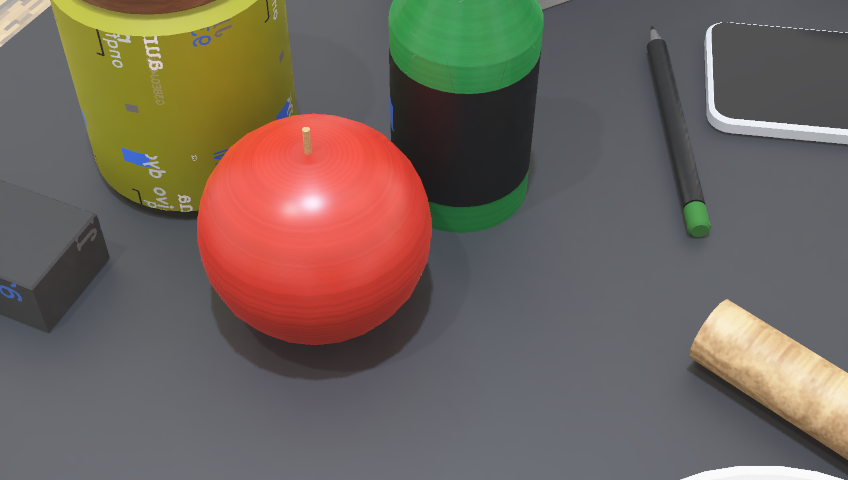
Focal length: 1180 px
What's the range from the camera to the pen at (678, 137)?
It's about 49.0 cm away.

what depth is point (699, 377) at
It's about 42.1 cm away.

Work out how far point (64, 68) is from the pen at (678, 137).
Approximately 27.2 cm.

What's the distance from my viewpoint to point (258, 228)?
Estimated at 37.9 cm.

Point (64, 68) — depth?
Roughly 53.0 cm from the viewpoint.

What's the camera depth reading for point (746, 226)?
The depth is 46.9 cm.

